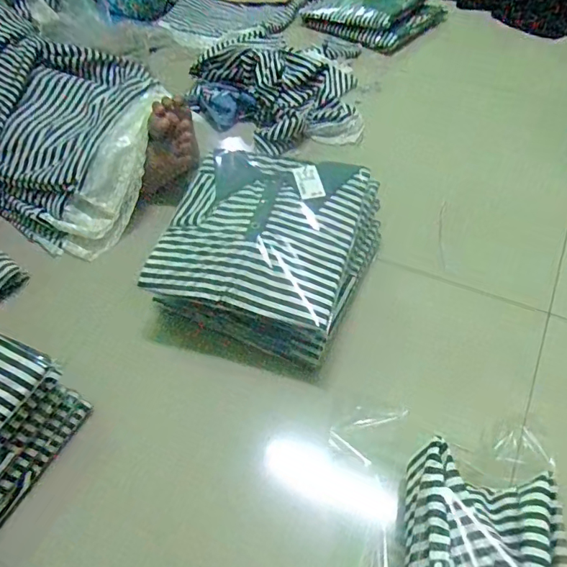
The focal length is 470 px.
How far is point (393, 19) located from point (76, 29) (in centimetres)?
78.5

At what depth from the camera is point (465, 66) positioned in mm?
1151

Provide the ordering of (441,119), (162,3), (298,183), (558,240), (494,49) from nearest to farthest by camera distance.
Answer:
(298,183) → (558,240) → (441,119) → (494,49) → (162,3)

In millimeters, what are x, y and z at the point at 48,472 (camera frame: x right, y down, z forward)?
(-303, 243, 609)

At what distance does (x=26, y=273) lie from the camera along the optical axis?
816mm

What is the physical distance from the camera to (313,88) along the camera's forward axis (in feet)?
3.27

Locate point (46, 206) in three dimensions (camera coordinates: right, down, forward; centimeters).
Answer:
(-43.0, -13.9, 85.8)

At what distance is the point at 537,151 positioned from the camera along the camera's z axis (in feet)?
3.05

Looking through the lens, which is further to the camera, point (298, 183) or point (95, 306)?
point (95, 306)

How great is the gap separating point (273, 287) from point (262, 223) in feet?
0.33

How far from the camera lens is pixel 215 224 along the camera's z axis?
674 millimetres

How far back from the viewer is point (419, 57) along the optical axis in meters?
1.18

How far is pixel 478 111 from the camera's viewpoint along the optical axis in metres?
1.04

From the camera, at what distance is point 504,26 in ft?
4.09

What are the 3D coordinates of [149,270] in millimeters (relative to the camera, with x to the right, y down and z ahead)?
(-183, -18, 645)

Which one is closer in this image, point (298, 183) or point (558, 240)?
point (298, 183)

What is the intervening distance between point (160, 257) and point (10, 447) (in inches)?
11.46

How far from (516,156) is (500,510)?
0.69m

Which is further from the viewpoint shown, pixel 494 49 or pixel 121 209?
pixel 494 49

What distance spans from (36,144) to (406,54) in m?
0.90

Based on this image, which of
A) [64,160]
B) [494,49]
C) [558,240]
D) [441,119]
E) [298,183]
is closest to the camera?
[298,183]

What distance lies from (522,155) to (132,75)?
0.80 m

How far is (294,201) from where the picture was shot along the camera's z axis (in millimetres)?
674
